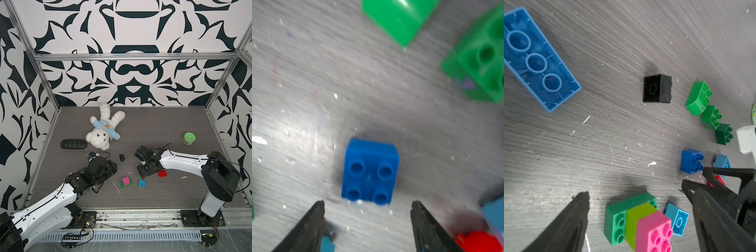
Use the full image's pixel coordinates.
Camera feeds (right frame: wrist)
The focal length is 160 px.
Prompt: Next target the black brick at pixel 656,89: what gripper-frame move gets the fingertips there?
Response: 2.1 centimetres right; 2.7 centimetres up; 11.8 centimetres forward

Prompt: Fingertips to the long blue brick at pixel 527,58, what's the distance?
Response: 11.7 centimetres

